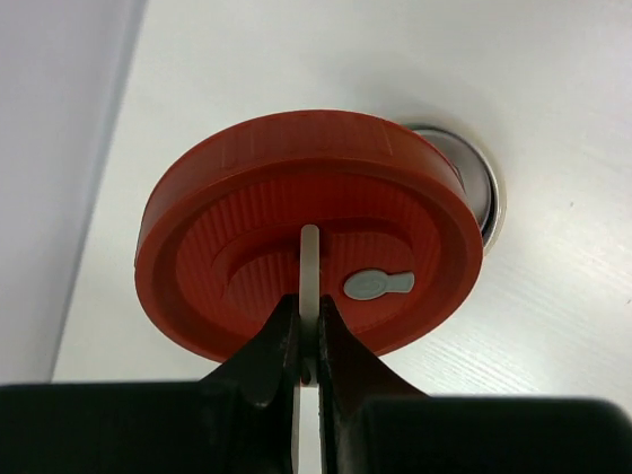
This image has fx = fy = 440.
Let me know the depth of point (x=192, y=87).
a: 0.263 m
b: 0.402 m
b: 0.402 m
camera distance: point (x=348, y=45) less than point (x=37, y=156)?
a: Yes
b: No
a: Yes
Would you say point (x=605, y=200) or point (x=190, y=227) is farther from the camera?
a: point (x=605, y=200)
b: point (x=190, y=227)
a: point (x=605, y=200)
